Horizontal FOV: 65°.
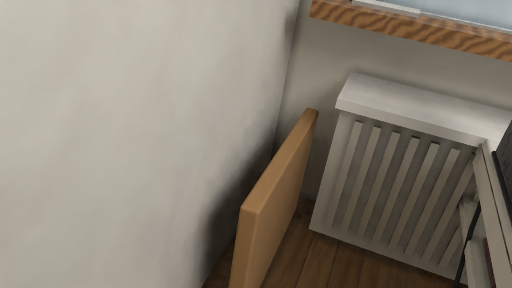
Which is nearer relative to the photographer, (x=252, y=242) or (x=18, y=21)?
(x=18, y=21)

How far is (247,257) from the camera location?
123.5cm

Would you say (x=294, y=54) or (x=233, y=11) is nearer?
(x=233, y=11)

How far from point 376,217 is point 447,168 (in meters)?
0.373

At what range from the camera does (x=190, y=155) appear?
3.598 feet

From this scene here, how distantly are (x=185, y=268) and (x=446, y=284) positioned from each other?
3.874 feet

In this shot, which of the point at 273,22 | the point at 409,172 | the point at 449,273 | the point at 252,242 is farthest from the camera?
the point at 449,273

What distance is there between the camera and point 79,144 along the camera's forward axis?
64.8cm

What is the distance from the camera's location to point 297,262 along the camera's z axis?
1.778m

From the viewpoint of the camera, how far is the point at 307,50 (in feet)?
5.963

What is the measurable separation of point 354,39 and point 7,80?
1477 millimetres

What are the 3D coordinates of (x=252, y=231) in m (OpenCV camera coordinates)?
(-0.010, 0.255, 1.180)

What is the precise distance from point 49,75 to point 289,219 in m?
1.523

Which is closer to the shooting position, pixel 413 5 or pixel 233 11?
pixel 233 11

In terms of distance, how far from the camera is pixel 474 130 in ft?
4.688

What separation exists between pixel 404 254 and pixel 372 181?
0.368 m

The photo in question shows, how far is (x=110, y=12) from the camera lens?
0.625 meters

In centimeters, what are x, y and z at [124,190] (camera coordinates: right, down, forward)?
(-26.7, 9.5, 82.3)

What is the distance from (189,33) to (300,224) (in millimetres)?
1329

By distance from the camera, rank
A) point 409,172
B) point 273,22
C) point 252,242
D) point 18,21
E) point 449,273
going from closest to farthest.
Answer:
point 18,21 < point 252,242 < point 273,22 < point 409,172 < point 449,273

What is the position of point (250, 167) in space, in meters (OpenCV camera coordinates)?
(-0.024, 0.104, 1.784)

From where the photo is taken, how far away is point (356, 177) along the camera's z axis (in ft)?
5.498

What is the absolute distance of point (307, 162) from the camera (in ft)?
6.823
